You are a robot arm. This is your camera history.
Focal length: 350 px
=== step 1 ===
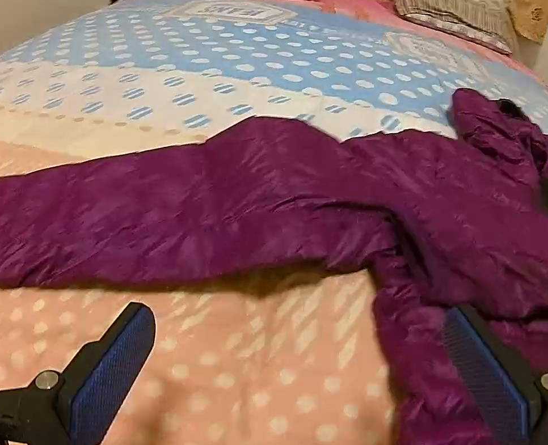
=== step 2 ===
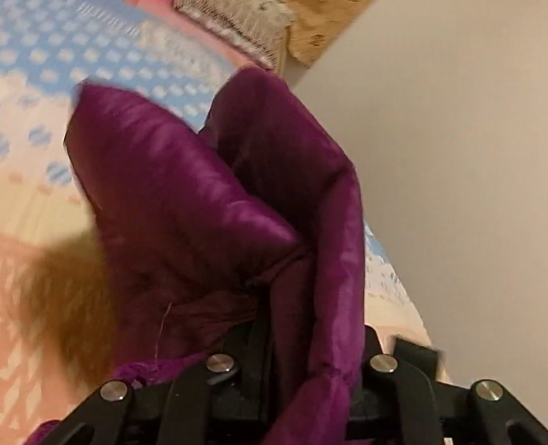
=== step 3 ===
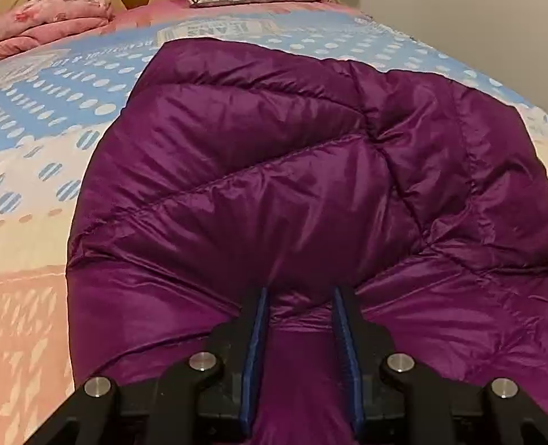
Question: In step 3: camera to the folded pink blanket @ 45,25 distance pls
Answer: 83.1 centimetres

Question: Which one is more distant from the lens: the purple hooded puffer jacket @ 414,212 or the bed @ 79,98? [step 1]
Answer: The bed

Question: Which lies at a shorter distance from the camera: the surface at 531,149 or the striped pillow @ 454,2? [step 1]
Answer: The surface at 531,149

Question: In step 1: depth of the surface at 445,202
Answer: 28.0 centimetres

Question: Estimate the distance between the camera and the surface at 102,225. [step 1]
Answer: 22.1 centimetres

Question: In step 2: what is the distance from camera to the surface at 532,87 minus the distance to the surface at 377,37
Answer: -43.3 centimetres

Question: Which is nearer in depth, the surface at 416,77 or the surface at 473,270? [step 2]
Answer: The surface at 473,270

